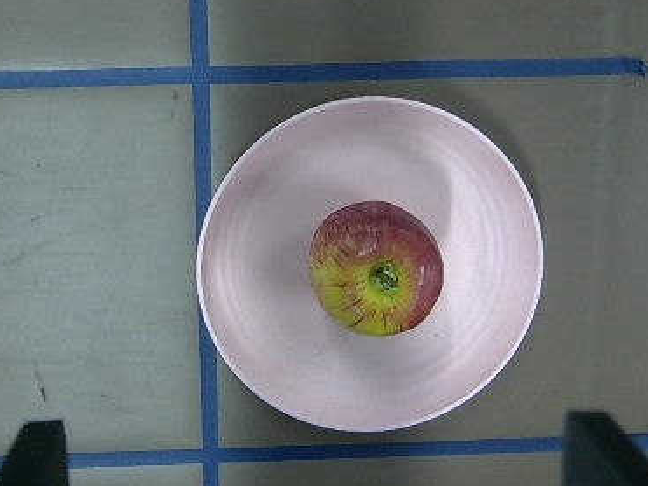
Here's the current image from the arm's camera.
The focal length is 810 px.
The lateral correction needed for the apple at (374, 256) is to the right.
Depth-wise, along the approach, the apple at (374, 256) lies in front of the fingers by 25.4cm.
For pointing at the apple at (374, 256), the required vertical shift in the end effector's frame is down.
